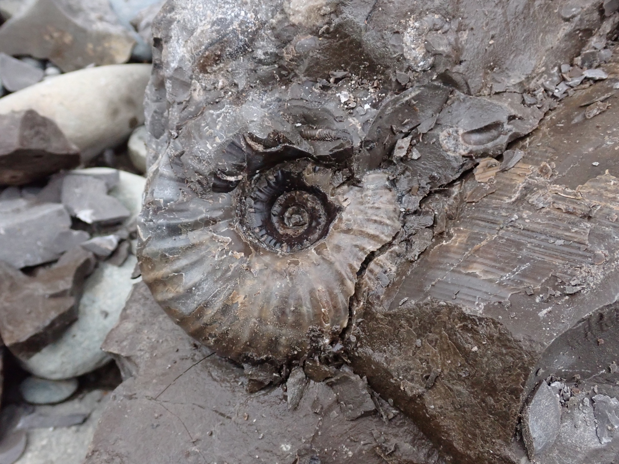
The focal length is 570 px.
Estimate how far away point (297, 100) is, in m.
0.152
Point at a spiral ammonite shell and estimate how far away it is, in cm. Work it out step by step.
Location: (262, 255)
Opposite edges: (143, 275), (397, 231)
Apparent size = √((397 − 143)² + (275 − 231)²) = 258 px
Real size ≈ 6.8 cm
Depth = focal length × real size / apparent size = 570 × 6.8 / 258 = 15.0 cm
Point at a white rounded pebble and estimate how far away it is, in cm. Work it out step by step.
Location: (138, 148)
Opposite edges: (138, 127), (140, 172)
Apparent size = √((140 − 138)² + (172 − 127)²) = 45 px
Real size ≈ 1.9 cm
Depth = focal length × real size / apparent size = 570 × 1.9 / 45 = 24.1 cm
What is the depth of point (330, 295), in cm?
14.7
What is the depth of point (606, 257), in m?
0.126
